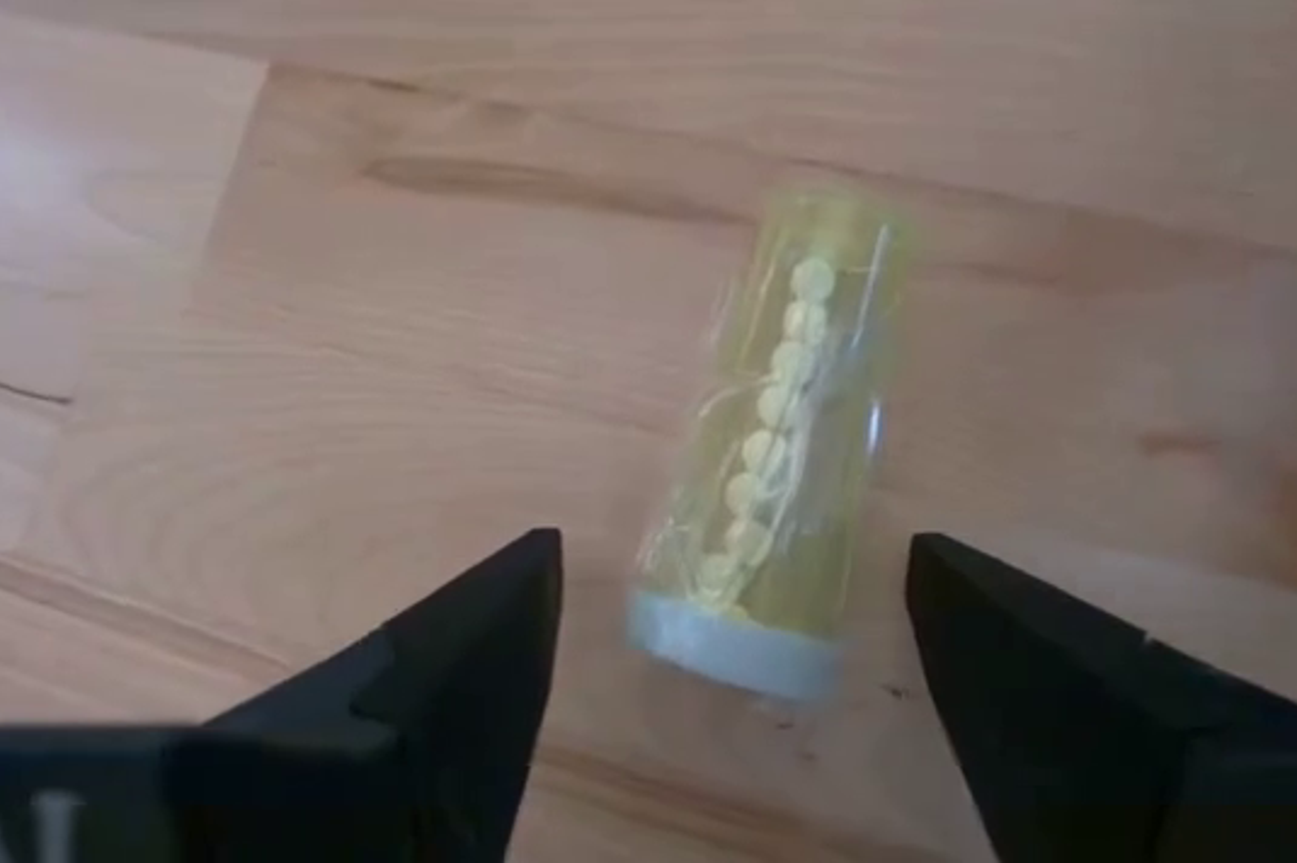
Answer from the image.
Query: Before the grasp: does the translucent yellowish-capped bottle fit within a 7cm grip aperture?
Result: yes
Query: Actual length of the translucent yellowish-capped bottle, please.
Result: 7.4cm
